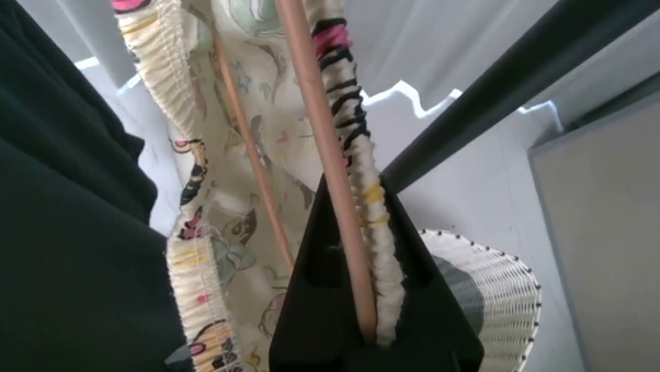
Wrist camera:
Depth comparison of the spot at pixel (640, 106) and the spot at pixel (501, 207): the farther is the spot at pixel (501, 207).
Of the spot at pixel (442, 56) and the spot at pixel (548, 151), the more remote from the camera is the spot at pixel (548, 151).
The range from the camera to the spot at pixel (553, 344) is 1.132 m.
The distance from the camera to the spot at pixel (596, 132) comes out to 1.117 m.
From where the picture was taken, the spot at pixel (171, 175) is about 1.040 m away.
